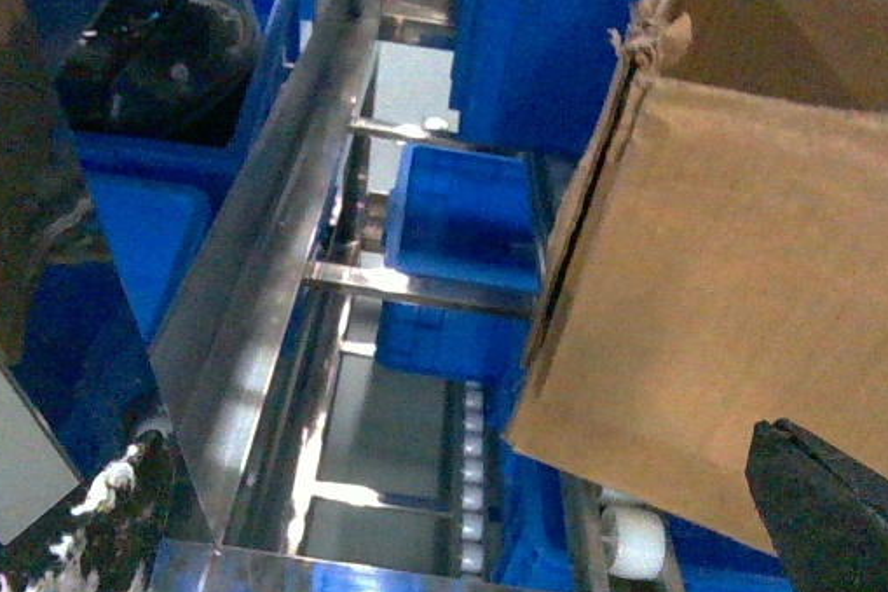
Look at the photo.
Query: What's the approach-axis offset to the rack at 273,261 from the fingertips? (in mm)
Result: The rack at 273,261 is 343 millimeters ahead.
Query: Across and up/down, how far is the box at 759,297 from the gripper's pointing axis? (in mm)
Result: To center the box at 759,297 on the tool axis, the gripper moves 109 millimeters to the right and 52 millimeters down.
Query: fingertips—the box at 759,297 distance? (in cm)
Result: The gap is 17.6 centimeters.
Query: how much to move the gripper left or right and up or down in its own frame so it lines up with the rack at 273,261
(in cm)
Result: It's 9.9 centimeters to the left and 15.2 centimeters down.
